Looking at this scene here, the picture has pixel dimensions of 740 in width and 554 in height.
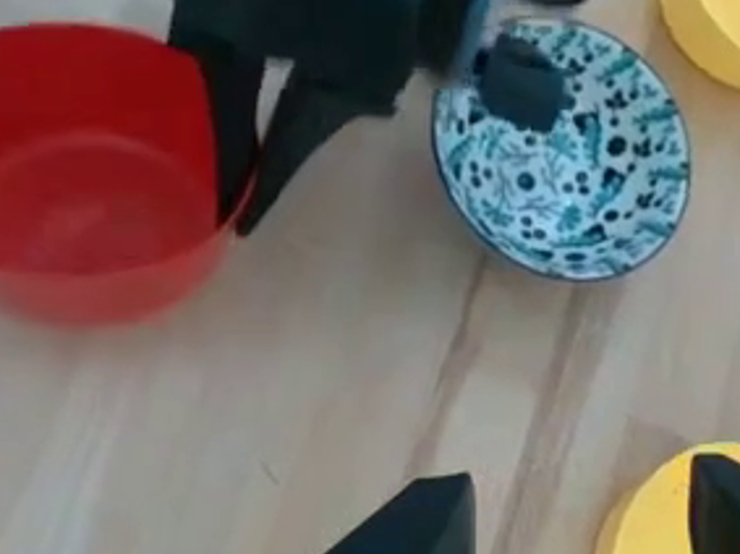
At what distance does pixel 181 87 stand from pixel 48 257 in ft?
0.269

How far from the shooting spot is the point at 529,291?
15.64 inches

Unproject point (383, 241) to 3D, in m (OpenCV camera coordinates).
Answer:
(0.007, -0.016, 0.390)

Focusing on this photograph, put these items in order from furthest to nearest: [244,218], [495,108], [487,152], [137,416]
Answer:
[487,152] → [137,416] → [244,218] → [495,108]

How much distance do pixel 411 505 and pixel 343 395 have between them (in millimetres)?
282

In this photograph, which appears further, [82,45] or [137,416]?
[137,416]

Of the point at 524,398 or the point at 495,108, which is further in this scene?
the point at 524,398

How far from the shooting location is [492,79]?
28.2cm

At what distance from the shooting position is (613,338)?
399 millimetres

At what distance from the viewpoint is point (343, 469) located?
36.2 cm

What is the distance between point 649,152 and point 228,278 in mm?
197

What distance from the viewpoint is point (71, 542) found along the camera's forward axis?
0.338 metres

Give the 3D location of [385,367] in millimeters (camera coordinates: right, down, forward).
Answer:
(8, 40, 376)

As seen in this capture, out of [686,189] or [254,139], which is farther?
[686,189]

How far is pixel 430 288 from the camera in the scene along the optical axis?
0.389 meters

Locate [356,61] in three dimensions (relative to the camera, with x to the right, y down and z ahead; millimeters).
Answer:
(-3, -60, 246)

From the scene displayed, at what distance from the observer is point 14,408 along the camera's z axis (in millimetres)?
347

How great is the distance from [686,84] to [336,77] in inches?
10.36

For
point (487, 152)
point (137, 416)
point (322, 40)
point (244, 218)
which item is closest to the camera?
point (322, 40)

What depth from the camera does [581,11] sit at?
441 mm

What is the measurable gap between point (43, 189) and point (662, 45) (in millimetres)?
311

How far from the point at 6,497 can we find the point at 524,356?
0.721ft

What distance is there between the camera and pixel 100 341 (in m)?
0.358
